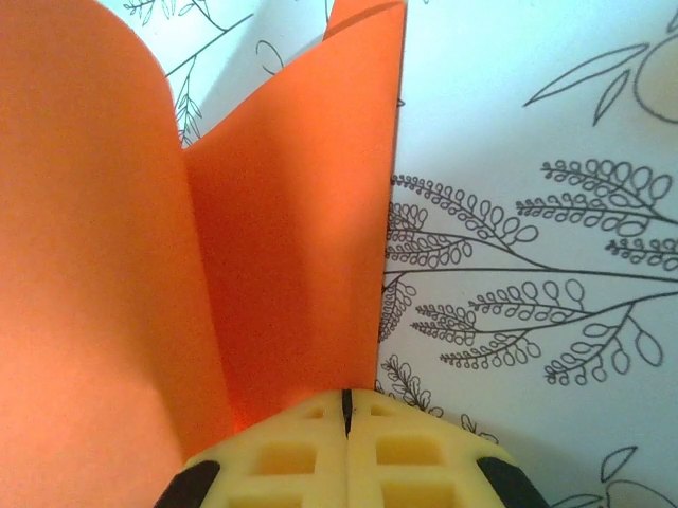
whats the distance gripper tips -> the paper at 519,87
The paper at 519,87 sits 7.3 centimetres from the gripper's fingertips.
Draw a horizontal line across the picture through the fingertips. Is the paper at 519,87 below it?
No.
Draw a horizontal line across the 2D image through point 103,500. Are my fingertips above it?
Yes.
